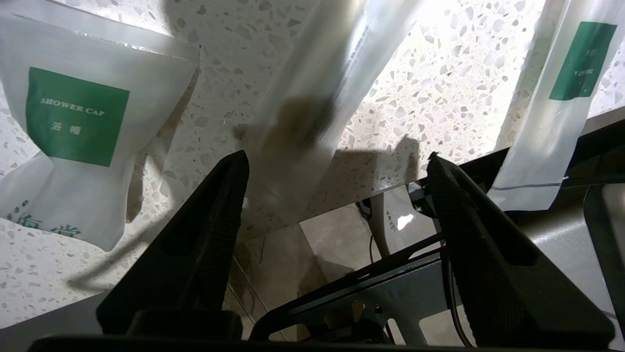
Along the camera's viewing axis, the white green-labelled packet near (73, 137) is 10.4 cm out.
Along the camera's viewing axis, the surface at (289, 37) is 12.7 cm out.
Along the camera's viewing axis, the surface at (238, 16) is 12.3 cm out.
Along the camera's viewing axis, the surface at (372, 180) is 15.8 cm out.
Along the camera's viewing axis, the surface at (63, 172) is 10.4 cm out.
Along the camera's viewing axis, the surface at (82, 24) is 11.6 cm out.
